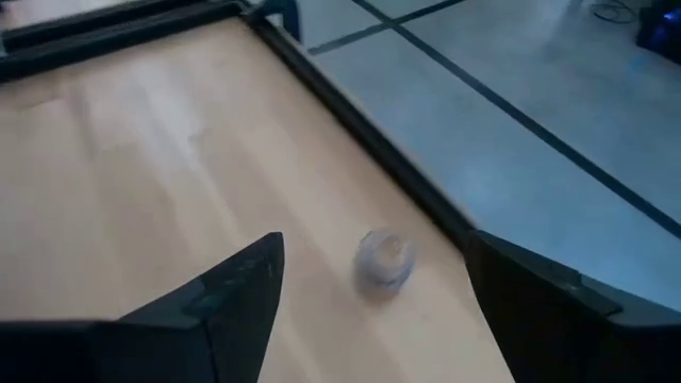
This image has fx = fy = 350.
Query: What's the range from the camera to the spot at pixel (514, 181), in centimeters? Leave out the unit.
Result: 143
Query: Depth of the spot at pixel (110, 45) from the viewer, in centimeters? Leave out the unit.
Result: 44
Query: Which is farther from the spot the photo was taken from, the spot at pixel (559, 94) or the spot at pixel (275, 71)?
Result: spot at pixel (559, 94)
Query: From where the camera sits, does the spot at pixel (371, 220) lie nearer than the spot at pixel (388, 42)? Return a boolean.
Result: True
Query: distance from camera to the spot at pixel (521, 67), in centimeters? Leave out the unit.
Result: 191
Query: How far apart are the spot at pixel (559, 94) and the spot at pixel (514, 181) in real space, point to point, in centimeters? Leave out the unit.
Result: 71
